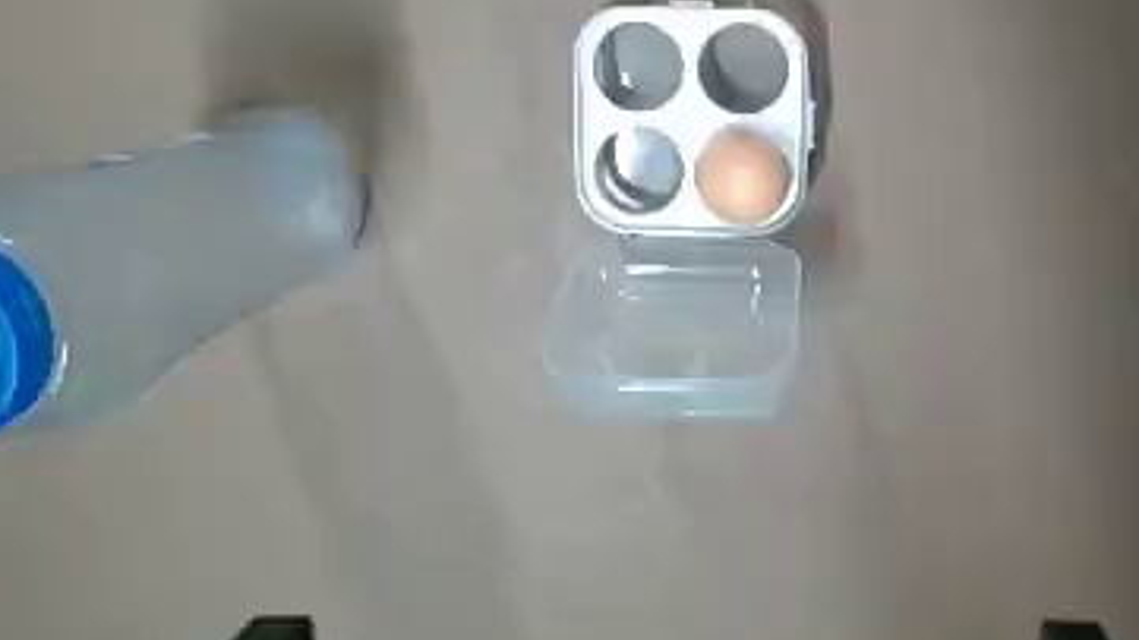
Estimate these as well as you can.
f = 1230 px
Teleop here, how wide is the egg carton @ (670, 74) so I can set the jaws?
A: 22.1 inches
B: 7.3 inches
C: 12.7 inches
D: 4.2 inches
D: 4.2 inches
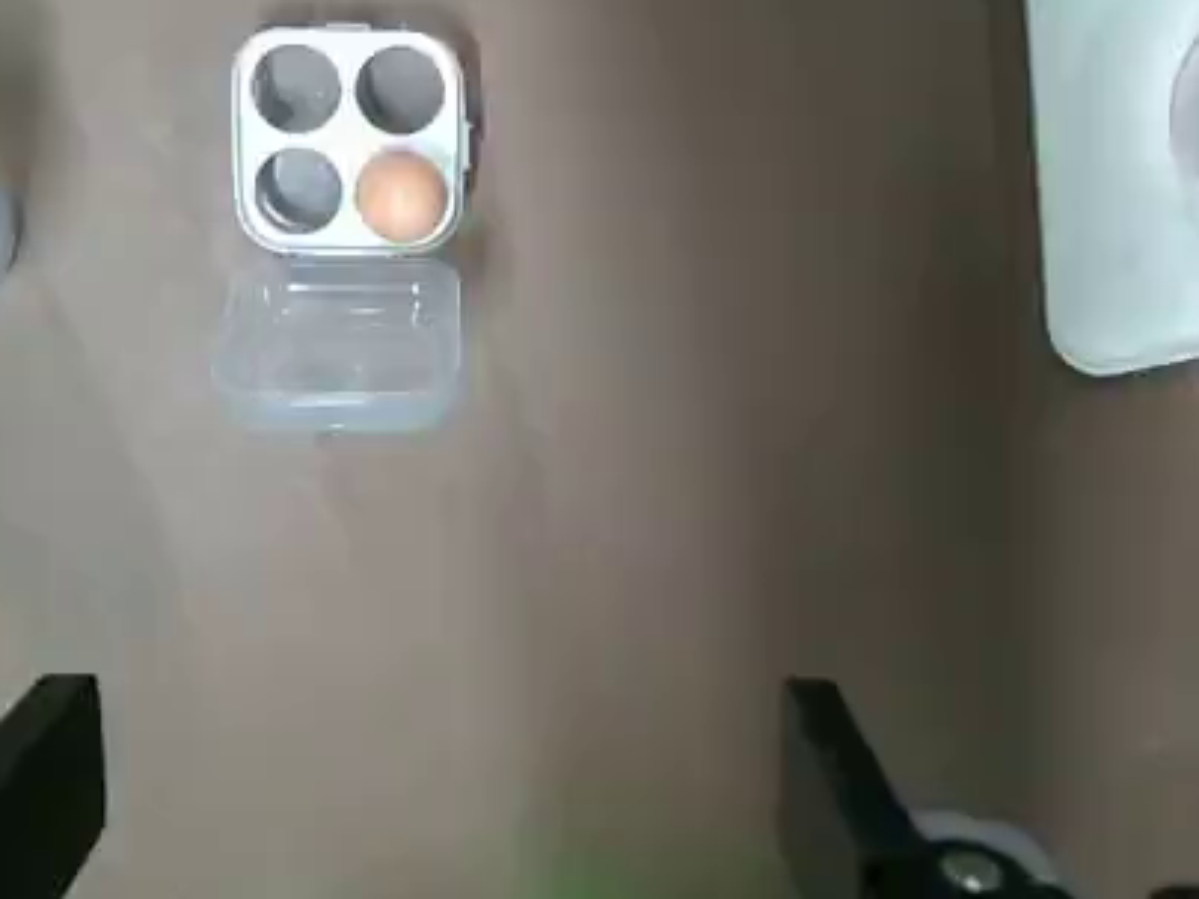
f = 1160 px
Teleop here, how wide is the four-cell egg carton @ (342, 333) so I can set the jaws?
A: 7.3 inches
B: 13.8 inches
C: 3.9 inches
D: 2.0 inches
C: 3.9 inches
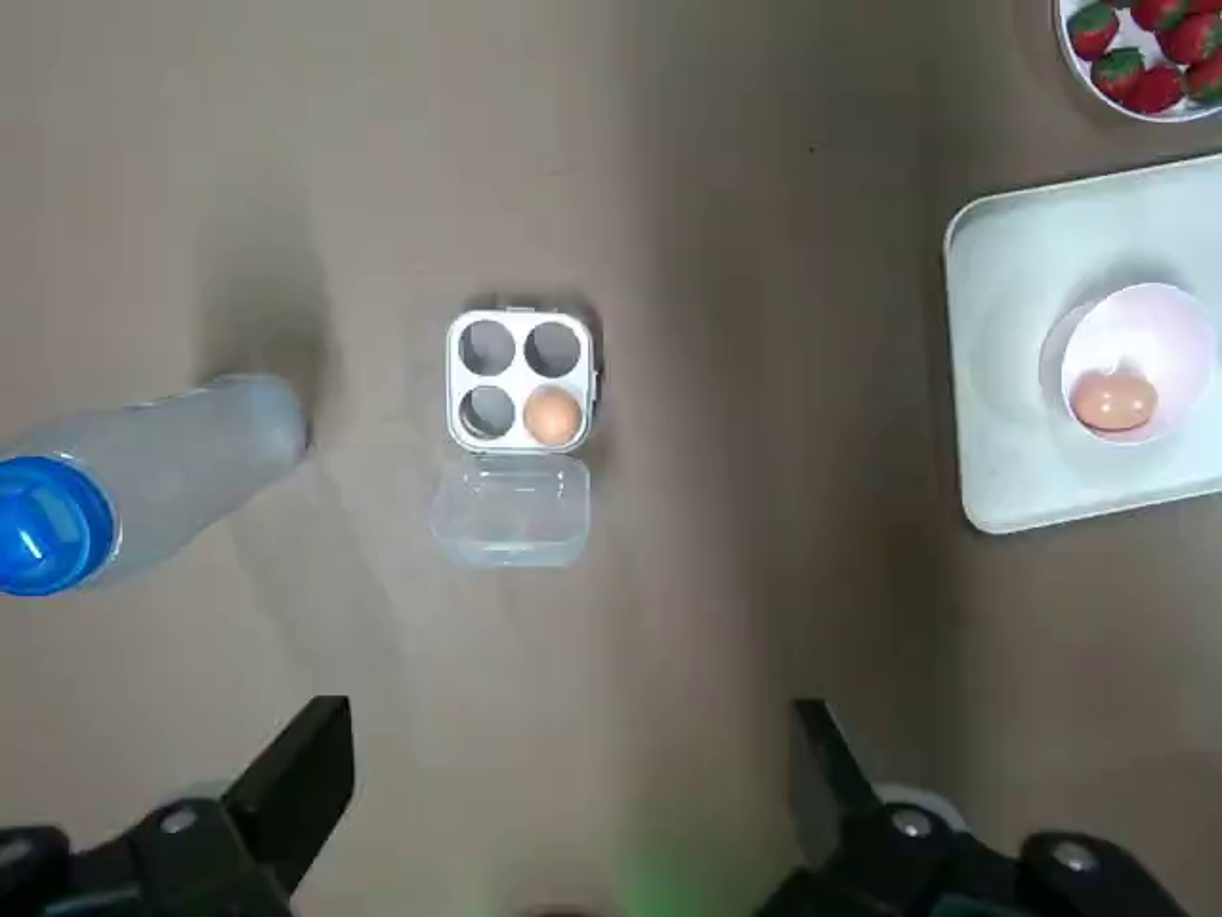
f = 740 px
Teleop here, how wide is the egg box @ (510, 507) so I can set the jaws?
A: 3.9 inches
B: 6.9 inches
A: 3.9 inches
